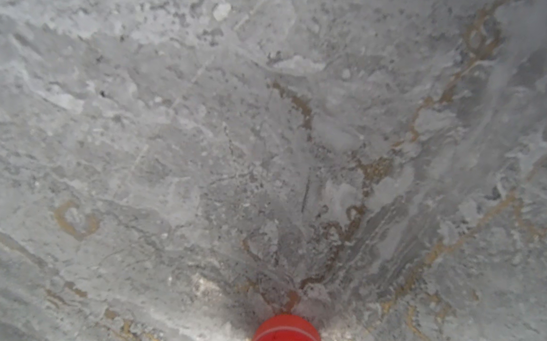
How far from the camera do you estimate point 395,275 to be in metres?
0.103

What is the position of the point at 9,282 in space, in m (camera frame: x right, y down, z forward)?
(-0.091, 0.037, 0.112)

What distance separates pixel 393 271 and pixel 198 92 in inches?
3.24

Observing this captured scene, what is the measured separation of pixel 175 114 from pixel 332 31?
0.052 meters

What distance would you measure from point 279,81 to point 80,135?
0.063 m

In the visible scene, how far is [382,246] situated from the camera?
10.2 centimetres

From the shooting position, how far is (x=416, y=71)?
0.313 ft

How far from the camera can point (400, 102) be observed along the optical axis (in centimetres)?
9.7

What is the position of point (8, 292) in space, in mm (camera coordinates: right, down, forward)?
(-92, 40, 112)

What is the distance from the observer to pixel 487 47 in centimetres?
9.3

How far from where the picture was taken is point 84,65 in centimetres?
10.1

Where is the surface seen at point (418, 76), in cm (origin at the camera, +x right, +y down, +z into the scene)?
(4.3, -2.6, 9.6)

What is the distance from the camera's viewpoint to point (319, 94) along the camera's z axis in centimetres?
9.8

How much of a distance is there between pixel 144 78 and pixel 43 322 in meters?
0.088

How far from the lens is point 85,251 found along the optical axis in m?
0.109

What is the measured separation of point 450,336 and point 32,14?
0.163 metres

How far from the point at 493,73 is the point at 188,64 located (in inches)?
3.53

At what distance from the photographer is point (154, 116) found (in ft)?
0.334
